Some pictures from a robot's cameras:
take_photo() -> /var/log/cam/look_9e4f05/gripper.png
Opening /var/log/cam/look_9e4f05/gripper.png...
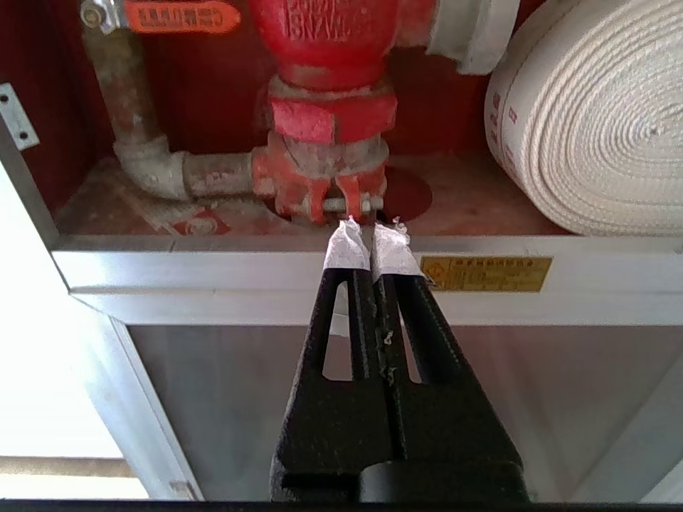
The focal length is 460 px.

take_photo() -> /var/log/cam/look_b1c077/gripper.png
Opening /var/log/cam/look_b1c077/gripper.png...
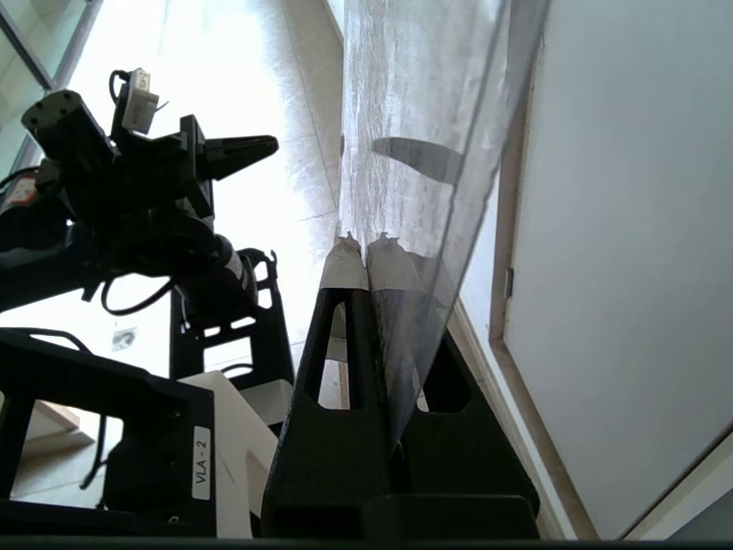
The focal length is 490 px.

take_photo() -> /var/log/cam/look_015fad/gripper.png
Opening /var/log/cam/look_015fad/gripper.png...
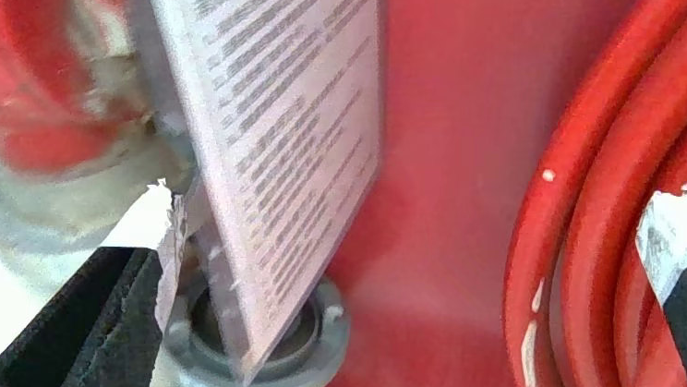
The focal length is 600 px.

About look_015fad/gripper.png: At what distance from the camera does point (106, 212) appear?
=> 23.8 centimeters
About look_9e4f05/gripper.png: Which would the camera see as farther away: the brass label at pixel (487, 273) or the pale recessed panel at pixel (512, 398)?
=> the pale recessed panel
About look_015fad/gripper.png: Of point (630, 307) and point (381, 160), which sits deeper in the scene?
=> point (381, 160)
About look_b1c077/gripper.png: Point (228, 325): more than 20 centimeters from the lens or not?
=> yep
